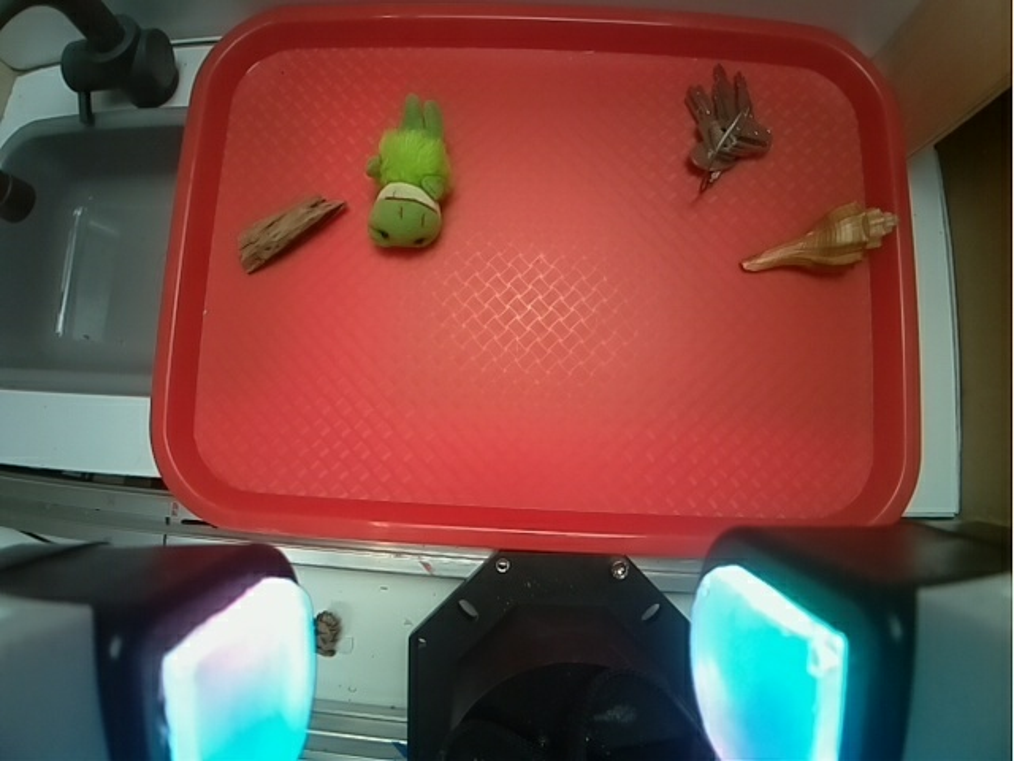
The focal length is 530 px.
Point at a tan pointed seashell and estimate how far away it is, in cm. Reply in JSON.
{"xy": [824, 241], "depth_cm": 27.3}
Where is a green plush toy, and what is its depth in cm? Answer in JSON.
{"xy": [409, 170], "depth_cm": 28.1}
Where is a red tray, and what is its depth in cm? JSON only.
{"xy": [556, 367], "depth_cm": 29.0}
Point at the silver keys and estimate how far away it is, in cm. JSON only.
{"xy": [726, 129], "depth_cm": 29.3}
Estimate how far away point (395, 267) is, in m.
0.30
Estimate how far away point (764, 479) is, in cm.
27.9
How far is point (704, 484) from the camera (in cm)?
28.0
